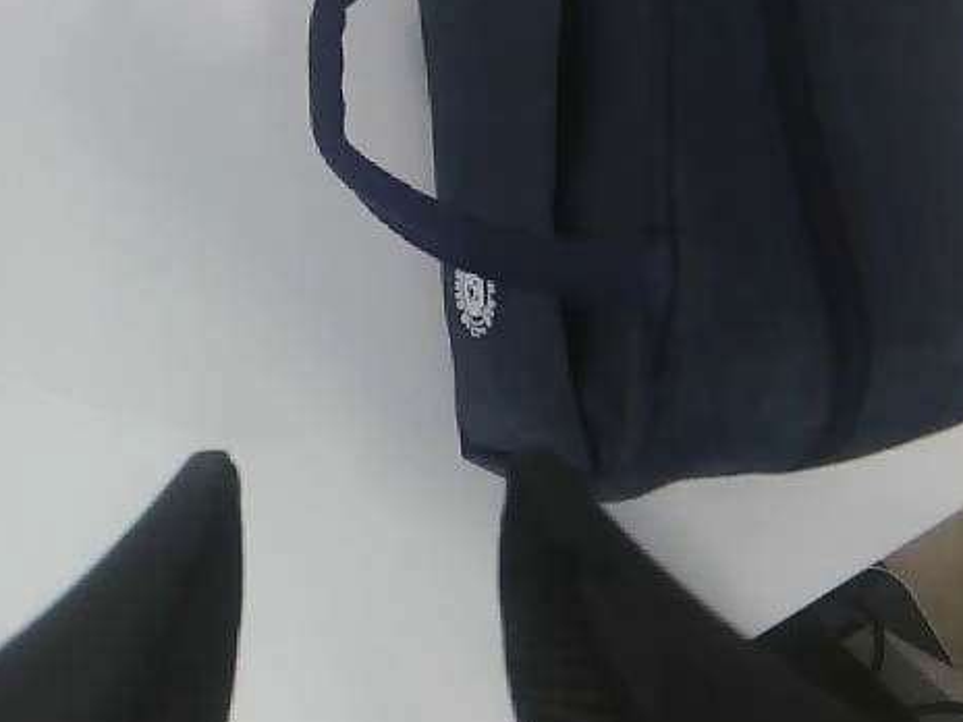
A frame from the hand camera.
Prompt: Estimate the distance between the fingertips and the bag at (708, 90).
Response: The gap is 19.5 centimetres.

